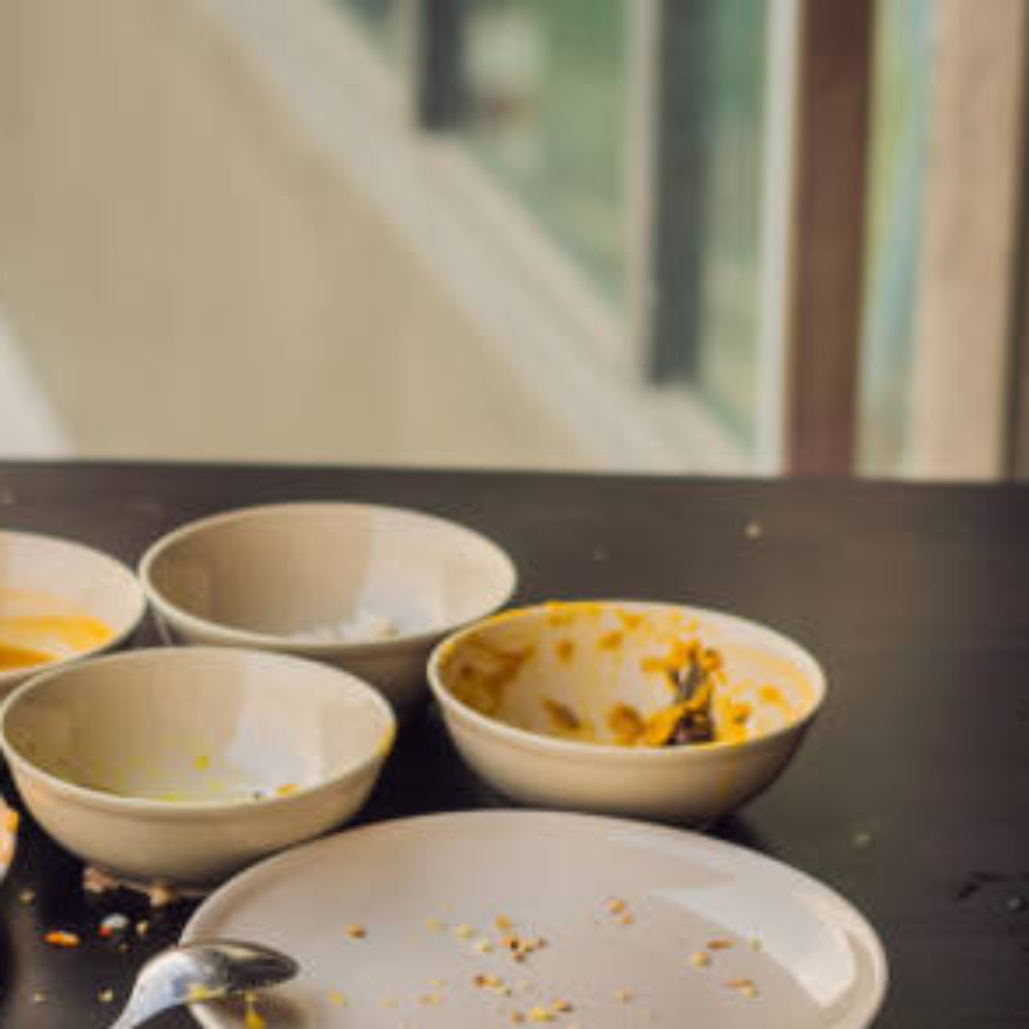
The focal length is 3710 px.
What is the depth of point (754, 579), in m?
1.571
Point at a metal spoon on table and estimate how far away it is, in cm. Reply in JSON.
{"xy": [141, 1006], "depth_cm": 119.3}
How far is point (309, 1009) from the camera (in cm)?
121.9
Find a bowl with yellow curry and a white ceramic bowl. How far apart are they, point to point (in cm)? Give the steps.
Bowl with yellow curry: pixel (624, 705), depth ~ 140.8 cm
White ceramic bowl: pixel (194, 757), depth ~ 137.3 cm
Gap in the image plane ~ 16.5 cm
Depth gap = 140.8 - 137.3 = 3.5 cm
Total distance = sqrt(gap in the image plane**2 + depth gap**2) = sqrt(16.5**2 + 3.5**2) = 16.9 cm
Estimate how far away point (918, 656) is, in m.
1.492
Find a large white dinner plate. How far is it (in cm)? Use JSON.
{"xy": [600, 974], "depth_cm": 124.7}
